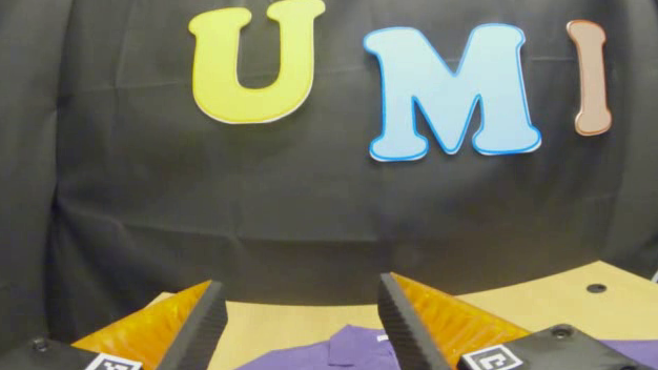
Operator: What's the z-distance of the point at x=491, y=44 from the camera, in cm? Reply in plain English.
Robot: In camera coordinates, the point at x=491, y=44 has a depth of 67.9 cm.
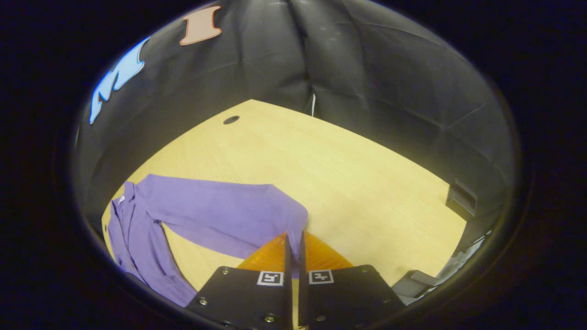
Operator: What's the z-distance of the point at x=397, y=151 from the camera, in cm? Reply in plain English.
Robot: In camera coordinates, the point at x=397, y=151 has a depth of 44.0 cm.
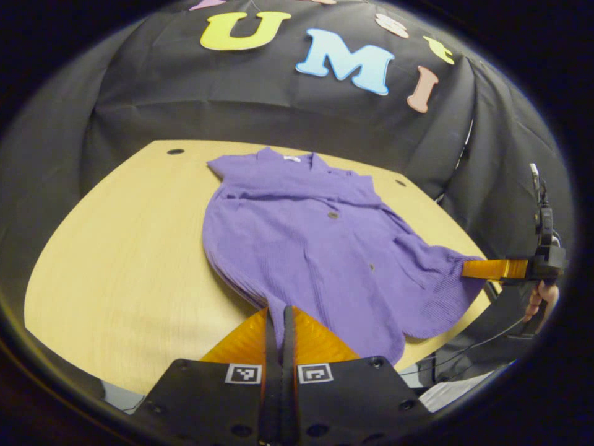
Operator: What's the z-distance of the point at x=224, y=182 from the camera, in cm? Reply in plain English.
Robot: In camera coordinates, the point at x=224, y=182 has a depth of 40.2 cm.
